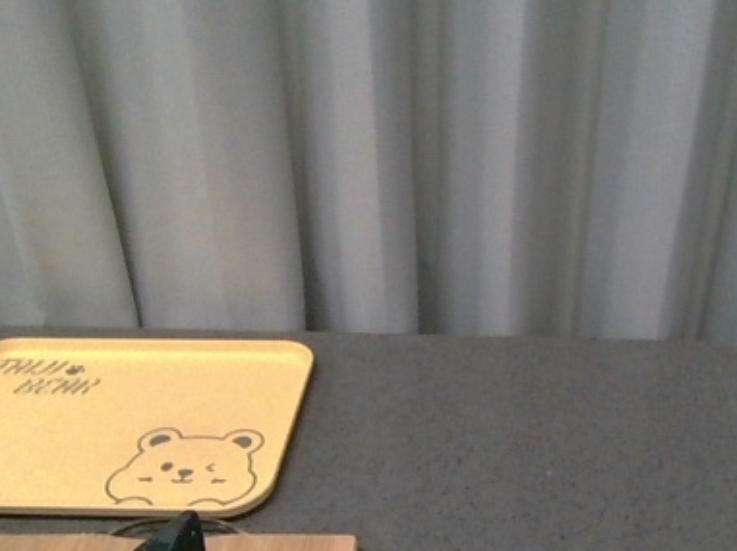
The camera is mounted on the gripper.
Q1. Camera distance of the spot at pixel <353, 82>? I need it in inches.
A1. 26.0 inches

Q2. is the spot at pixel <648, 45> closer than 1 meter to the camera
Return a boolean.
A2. True

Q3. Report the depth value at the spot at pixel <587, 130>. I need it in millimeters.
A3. 693 millimeters

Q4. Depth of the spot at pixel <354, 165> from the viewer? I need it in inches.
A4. 27.2 inches

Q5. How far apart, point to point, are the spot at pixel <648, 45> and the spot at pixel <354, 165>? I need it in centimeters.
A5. 26.3 centimeters

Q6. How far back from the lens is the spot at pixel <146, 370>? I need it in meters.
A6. 0.698 meters

